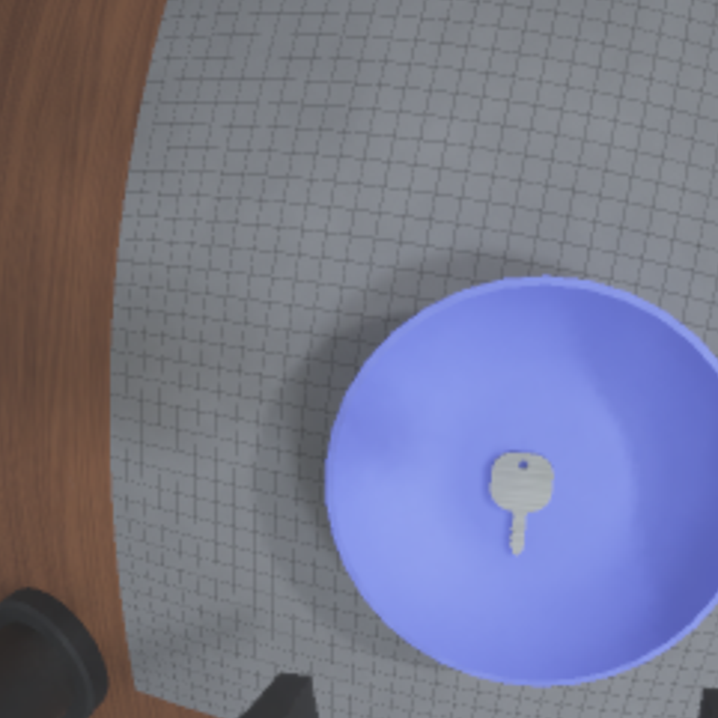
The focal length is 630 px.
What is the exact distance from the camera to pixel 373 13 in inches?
9.67

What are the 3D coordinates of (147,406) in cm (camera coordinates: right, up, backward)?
(-10.4, -2.0, -30.0)

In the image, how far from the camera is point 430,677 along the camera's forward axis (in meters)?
0.28

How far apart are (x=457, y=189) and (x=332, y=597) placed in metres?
0.19

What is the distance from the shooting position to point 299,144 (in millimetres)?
261

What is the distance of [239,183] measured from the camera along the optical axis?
10.67 inches

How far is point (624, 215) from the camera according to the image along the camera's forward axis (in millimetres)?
228

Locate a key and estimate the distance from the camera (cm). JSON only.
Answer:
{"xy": [522, 490], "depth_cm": 24.7}

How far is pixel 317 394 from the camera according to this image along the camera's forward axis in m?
0.27

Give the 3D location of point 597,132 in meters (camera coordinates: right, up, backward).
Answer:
(0.088, 0.092, -0.227)

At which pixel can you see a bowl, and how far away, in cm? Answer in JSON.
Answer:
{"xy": [609, 507], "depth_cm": 24.1}

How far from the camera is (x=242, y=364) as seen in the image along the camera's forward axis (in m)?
0.28

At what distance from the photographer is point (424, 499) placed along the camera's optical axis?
259 mm
